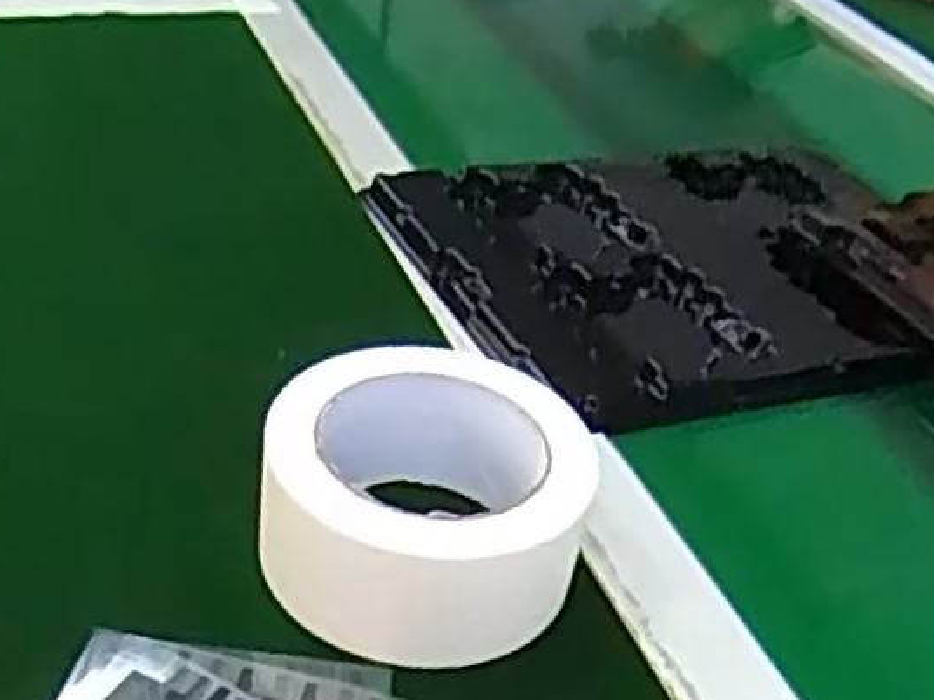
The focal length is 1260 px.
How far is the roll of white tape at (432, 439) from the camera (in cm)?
44.6
